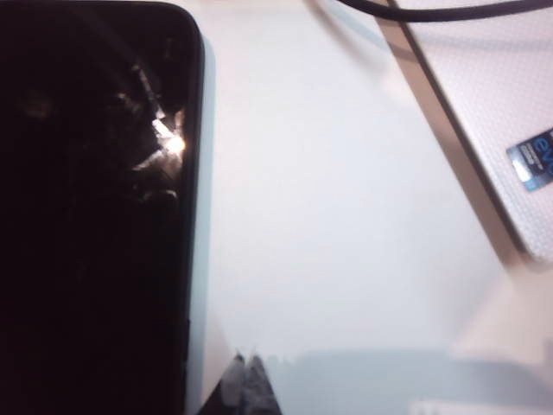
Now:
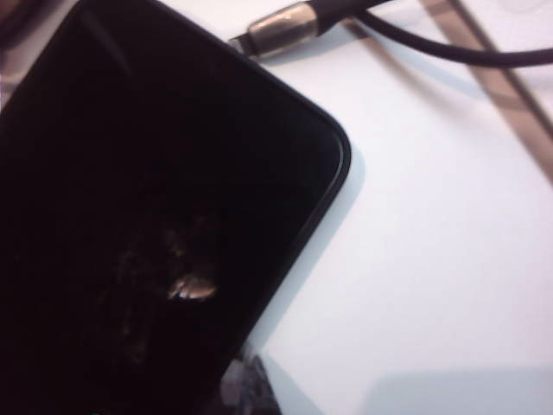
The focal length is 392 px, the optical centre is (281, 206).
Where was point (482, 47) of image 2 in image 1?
[387, 3]
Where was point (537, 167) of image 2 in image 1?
[419, 105]
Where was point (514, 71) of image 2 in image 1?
[409, 26]
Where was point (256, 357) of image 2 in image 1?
on the gripper
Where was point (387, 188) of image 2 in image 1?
[308, 113]
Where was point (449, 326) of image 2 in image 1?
[346, 221]
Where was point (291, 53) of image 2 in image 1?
out of view
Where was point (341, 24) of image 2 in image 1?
out of view
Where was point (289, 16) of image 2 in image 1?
out of view
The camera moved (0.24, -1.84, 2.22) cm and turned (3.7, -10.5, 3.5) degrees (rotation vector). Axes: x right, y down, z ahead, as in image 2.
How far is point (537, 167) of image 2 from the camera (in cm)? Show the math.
In image 1: (419, 105)
Lens distortion: small
Corrected for the turn = (419, 105) rotated by (-3.7, 10.5, -3.5) degrees = (497, 113)
Parallax in y = 113 - 167 = -54 px
Pixels from centre = 113 - 206 = -93 px
Depth = (focal length × move down - pixels from centre × move ahead) / parallax = (392 × (-1.84) - (-93) × 2.22) / (-54) = (-721.28 - (-206.46)) / (-54) = -514.82 / (-54) = 9.5 cm
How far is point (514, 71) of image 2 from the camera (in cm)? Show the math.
In image 1: (409, 26)
Lens distortion: small
Corrected for the turn = (409, 26) rotated by (-3.7, 10.5, -3.5) degrees = (478, 33)
Parallax in y = 33 - 71 = -38 px
Pixels from centre = 33 - 206 = -173 px
Depth = (focal length × move down - pixels from centre × move ahead) / parallax = (392 × (-1.84) - (-173) × 2.22) / (-38) = (-721.28 - (-384.06)) / (-38) = -337.22 / (-38) = 8.9 cm
